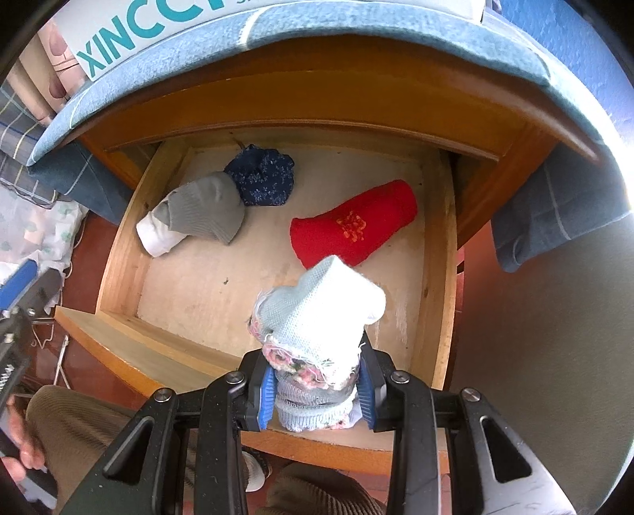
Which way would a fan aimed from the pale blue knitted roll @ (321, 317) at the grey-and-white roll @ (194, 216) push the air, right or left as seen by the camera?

Left

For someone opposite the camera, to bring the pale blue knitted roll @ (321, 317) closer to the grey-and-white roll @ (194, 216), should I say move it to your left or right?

Right

